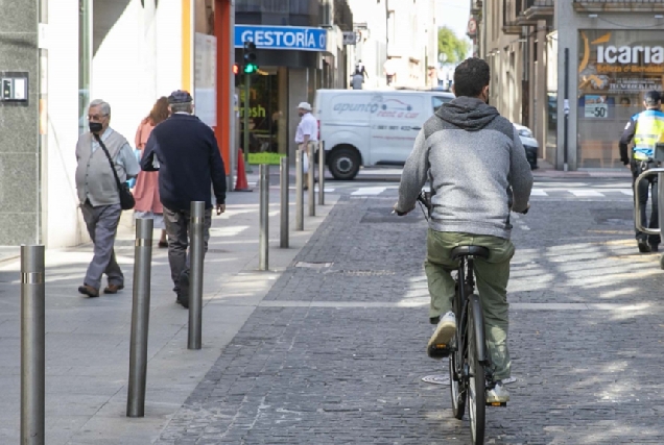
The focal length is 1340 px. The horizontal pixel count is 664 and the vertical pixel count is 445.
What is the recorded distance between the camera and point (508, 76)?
55.4m

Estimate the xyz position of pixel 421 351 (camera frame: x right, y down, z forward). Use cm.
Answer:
(57, 83, 862)

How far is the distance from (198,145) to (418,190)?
14.3 ft

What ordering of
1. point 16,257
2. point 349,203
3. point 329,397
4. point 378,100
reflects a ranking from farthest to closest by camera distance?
point 378,100 → point 349,203 → point 16,257 → point 329,397

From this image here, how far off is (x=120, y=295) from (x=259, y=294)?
116 centimetres

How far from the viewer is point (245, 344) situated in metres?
8.86

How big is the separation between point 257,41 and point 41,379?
116ft

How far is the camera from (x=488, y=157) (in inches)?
243

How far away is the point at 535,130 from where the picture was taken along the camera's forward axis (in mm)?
44188

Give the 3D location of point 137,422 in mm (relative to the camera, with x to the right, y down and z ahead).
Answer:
(-947, 975, 6520)

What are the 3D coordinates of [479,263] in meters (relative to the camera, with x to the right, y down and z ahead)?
(0.69, 0.19, 6.28)

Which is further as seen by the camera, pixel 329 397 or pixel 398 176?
pixel 398 176

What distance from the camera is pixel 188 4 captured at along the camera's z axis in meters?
21.0

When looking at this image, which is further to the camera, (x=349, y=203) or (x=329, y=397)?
(x=349, y=203)

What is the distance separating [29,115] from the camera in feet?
47.3

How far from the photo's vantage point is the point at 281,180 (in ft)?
48.5

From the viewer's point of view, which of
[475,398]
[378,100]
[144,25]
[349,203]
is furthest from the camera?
[378,100]

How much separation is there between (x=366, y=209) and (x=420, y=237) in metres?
4.60

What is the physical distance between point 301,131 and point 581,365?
18.8 m

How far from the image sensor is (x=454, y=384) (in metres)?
6.64

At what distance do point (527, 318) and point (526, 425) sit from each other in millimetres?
3587

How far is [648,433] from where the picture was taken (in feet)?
20.8

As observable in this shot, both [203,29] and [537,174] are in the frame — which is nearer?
[203,29]
